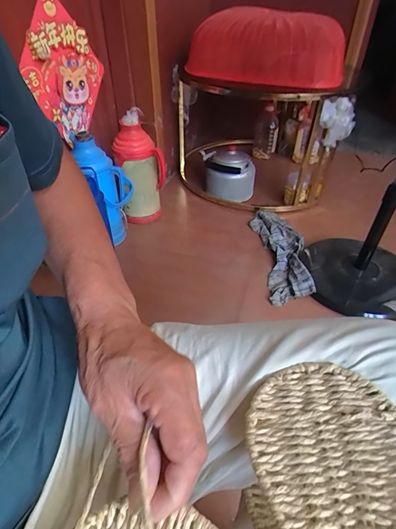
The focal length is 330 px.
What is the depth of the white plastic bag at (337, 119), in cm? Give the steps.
Opposite edges: (334, 97), (334, 147)
Real size ≈ 18.4 cm
Size in pixels = 147 − 97 = 50 px
Distance from the camera = focal length × real size ÷ size in pixels = 330 × 18.4 ÷ 50 = 121.4 cm
